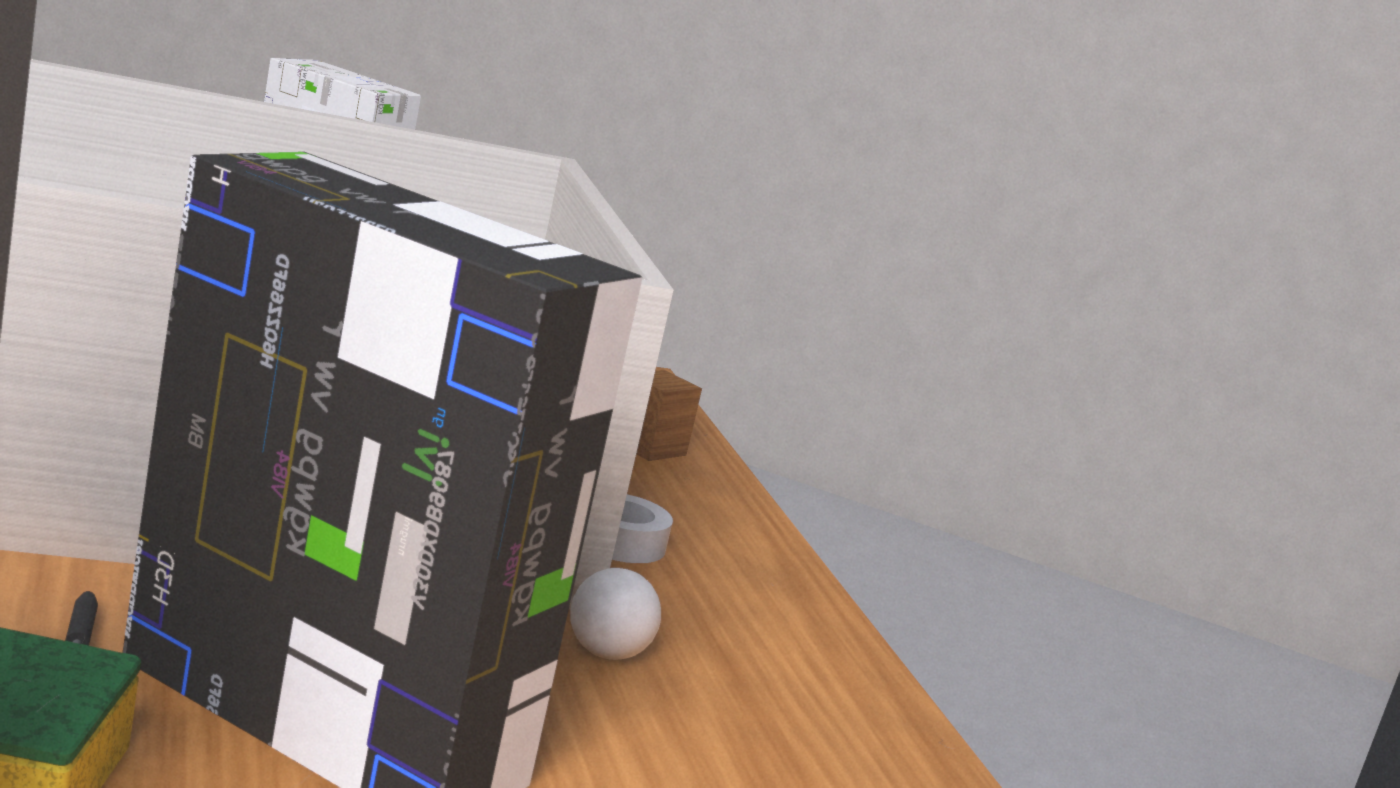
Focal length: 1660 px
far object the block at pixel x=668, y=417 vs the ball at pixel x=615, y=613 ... the block
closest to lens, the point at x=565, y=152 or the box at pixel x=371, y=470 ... the box at pixel x=371, y=470
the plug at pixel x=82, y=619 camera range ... 68.9 centimetres
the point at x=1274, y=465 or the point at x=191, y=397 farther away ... the point at x=1274, y=465
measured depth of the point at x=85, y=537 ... 75.8 centimetres
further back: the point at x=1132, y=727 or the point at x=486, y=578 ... the point at x=1132, y=727
